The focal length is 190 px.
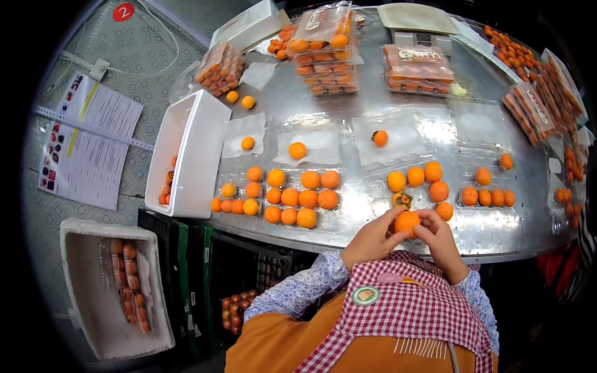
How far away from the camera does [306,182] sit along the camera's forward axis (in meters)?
0.51

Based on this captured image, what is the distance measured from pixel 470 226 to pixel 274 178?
58.1 centimetres

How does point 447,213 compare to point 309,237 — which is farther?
point 309,237

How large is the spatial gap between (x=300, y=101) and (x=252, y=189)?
34.3 cm

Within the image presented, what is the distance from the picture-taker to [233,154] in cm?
66.7

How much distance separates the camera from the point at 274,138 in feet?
2.04

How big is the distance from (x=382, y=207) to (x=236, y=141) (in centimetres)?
56.3

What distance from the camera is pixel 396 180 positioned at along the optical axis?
43.0 centimetres

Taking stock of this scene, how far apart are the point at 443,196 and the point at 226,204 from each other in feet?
2.11

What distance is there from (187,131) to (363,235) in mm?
625

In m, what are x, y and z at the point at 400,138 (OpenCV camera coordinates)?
(0.250, -0.140, 0.480)

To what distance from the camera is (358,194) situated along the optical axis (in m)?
0.51

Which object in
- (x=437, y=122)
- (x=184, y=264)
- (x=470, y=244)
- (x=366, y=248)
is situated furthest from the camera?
(x=184, y=264)

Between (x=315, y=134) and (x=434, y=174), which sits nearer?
(x=434, y=174)

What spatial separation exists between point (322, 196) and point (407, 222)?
234 millimetres

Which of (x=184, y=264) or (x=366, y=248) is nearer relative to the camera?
(x=366, y=248)

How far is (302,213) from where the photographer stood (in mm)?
491

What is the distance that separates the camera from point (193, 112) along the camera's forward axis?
54.2 centimetres

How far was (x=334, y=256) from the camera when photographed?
33.0 centimetres

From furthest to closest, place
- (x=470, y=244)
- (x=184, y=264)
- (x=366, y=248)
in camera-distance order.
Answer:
(x=184, y=264) → (x=470, y=244) → (x=366, y=248)

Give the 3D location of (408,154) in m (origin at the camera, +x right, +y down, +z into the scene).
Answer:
(0.261, -0.092, 0.462)

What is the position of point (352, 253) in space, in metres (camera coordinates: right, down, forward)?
(0.071, 0.114, 0.315)

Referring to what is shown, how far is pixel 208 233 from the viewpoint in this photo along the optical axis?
601 mm
